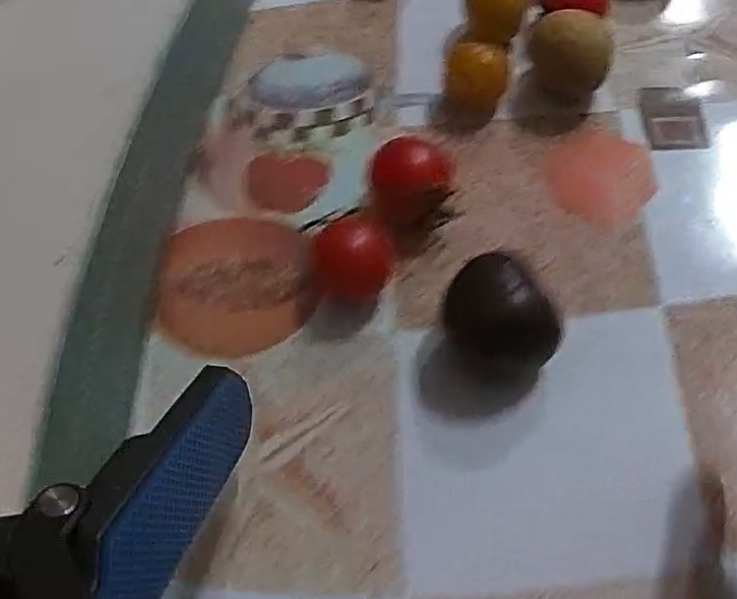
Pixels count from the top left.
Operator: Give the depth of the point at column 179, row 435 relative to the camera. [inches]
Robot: approx. 3.8 in
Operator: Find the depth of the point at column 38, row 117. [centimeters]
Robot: approx. 19.8 cm
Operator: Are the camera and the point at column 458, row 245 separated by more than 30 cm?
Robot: no
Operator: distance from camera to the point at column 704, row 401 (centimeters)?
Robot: approx. 12.4 cm
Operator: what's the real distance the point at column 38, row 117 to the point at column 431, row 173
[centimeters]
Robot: approx. 15.6 cm
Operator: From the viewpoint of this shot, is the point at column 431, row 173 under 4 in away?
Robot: no
